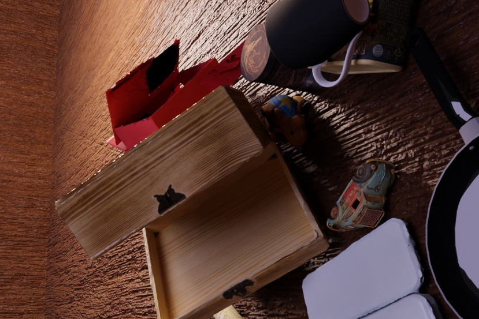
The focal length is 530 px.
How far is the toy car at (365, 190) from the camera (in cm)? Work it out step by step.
Edges: (387, 161), (342, 231)
Actual size ≈ 10.1 cm
Apparent size = √((387 − 342)² + (231 − 161)²) = 83 px
Distance from the camera = focal length × actual size ÷ apparent size = 530 × 10.1 ÷ 83 = 64.5 cm
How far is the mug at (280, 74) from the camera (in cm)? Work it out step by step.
Edges: (254, 26), (318, 91)
Actual size ≈ 13.0 cm
Apparent size = √((318 − 254)² + (91 − 26)²) = 91 px
Distance from the camera = focal length × actual size ÷ apparent size = 530 × 13.0 ÷ 91 = 75.7 cm
